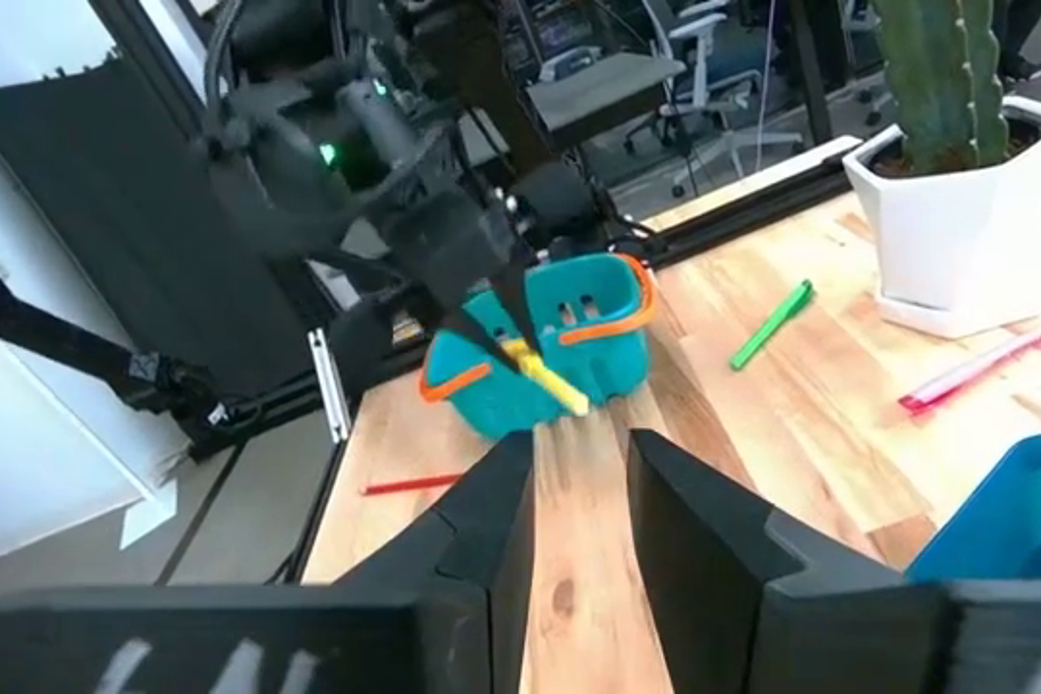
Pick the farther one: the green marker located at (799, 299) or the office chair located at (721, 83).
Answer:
office chair
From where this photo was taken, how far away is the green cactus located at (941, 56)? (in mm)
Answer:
414
